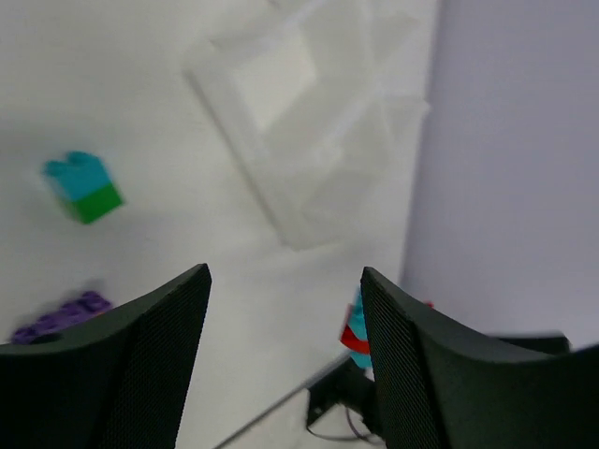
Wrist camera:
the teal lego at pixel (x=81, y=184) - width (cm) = 3.5
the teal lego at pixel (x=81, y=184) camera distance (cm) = 24.5
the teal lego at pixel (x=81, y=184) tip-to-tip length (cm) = 5.0
